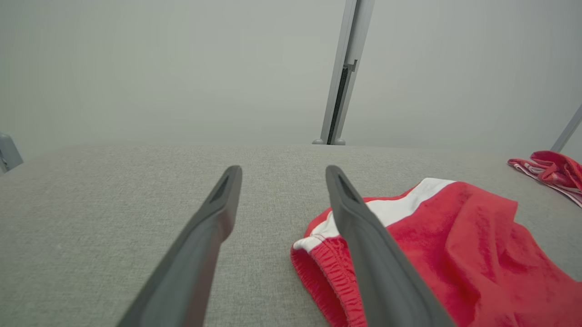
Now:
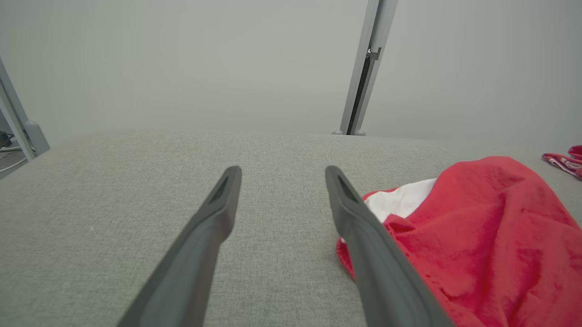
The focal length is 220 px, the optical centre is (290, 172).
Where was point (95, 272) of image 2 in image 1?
[60, 291]
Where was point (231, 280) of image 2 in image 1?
hidden
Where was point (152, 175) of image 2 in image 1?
[123, 190]
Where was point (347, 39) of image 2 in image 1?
[324, 51]
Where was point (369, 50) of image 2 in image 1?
[345, 62]
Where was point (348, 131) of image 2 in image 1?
[328, 140]
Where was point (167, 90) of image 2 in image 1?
[146, 101]
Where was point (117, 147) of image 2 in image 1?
[90, 161]
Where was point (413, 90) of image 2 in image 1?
[388, 99]
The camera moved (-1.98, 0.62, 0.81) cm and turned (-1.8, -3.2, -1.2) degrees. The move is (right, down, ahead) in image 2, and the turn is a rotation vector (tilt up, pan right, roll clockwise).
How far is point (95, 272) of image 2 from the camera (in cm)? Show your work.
In image 1: (60, 291)
Lens distortion: too large to triangulate
Depth ≈ 16.6 cm
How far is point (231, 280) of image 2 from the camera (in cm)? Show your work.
In image 1: hidden, so can't triangulate
Depth ≈ 17.2 cm
